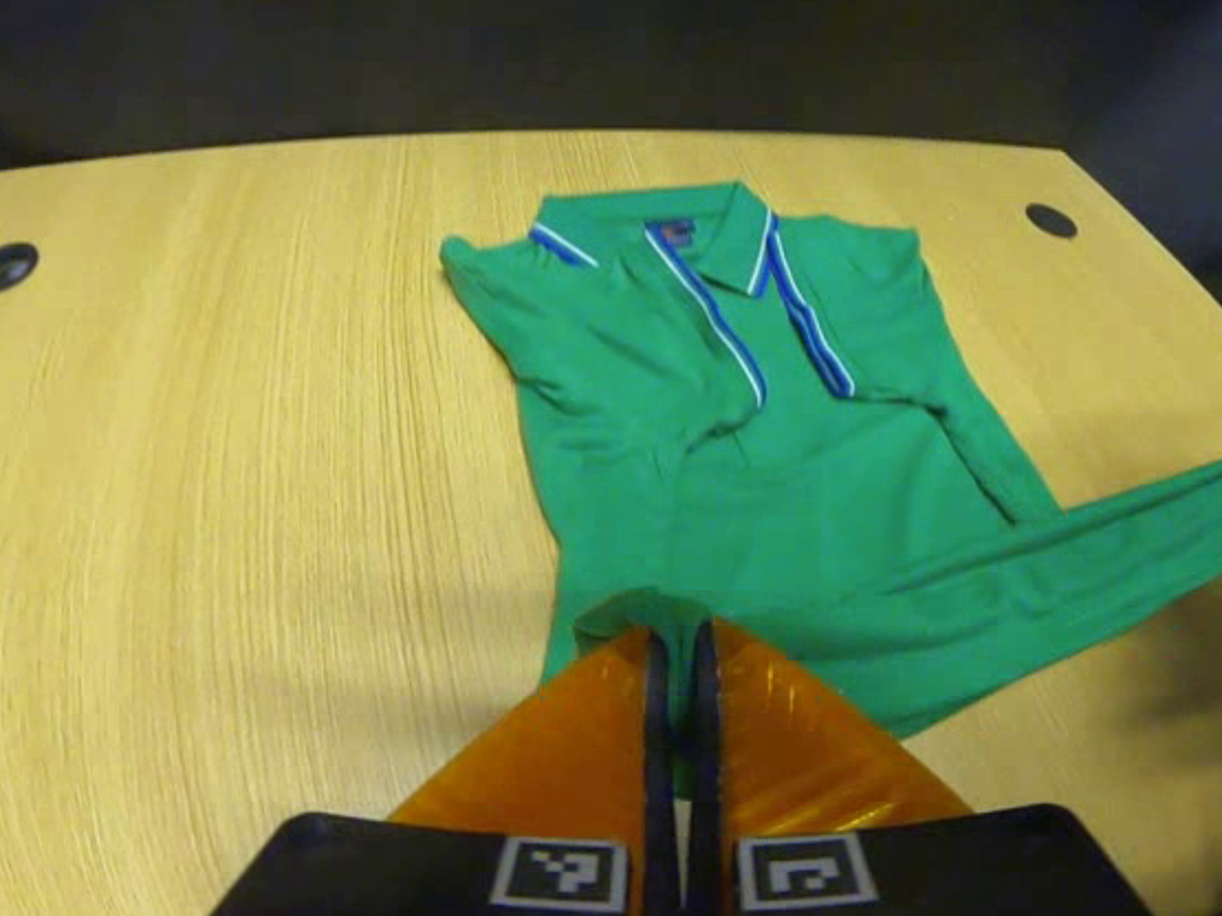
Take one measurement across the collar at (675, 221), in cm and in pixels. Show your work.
True size ≈ 12.3 cm
Edge pixels: (564, 195), (766, 244)
Apparent size = √((766 - 564)² + (244 - 195)²) = 208 px
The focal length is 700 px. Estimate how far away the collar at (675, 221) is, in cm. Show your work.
Distance from the camera = focal length · true size / apparent size = 700 · 12.3 / 208 = 41.4 cm
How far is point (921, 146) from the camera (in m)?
0.516
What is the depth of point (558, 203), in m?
0.392
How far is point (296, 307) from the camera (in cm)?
32.2
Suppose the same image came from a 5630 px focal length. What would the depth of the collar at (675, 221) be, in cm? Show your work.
Distance from the camera = focal length · true size / apparent size = 5630 · 12.3 / 208 = 332.9 cm
